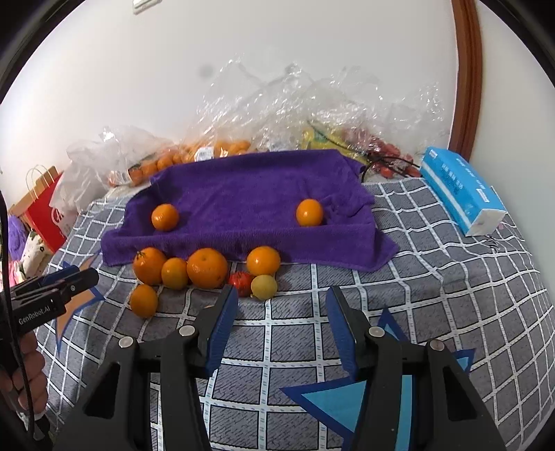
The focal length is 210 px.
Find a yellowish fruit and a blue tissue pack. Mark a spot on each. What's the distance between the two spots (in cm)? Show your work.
Yellowish fruit: at (264, 287), depth ≈ 18.7 cm
Blue tissue pack: at (461, 189), depth ≈ 21.6 cm
Offset across the image ≈ 29.1 cm
Depth offset = 21.6 - 18.7 = 2.9 cm
Straight-line distance = √(offset across the image² + depth offset²) = √(29.1² + 2.9²) = 29.2 cm
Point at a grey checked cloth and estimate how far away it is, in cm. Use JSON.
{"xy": [433, 295], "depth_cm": 16.2}
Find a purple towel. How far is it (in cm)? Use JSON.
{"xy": [242, 194], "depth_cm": 32.7}
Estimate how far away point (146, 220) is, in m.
0.278
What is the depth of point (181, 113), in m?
0.429
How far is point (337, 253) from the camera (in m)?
0.212
